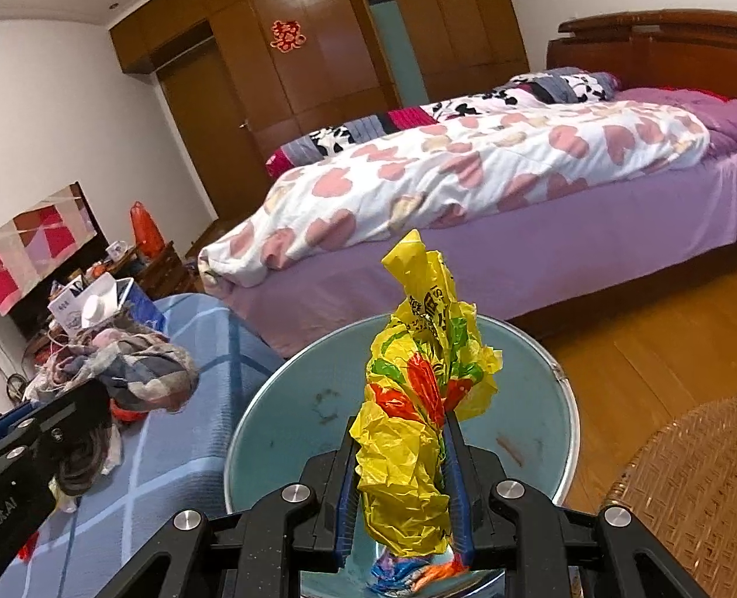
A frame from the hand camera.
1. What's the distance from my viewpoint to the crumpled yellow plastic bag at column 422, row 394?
Measured from the camera, the crumpled yellow plastic bag at column 422, row 394 is 0.11 metres away.
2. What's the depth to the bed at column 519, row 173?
Relative to the camera, the bed at column 519, row 173 sits at a depth of 0.70 metres.
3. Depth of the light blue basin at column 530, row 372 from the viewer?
The z-distance from the camera to the light blue basin at column 530, row 372 is 0.21 metres.
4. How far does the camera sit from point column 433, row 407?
The camera's distance to point column 433, row 407 comes out to 0.11 metres.
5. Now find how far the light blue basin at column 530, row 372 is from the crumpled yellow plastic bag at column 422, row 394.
Straight-line distance, the crumpled yellow plastic bag at column 422, row 394 to the light blue basin at column 530, row 372: 0.14 metres.
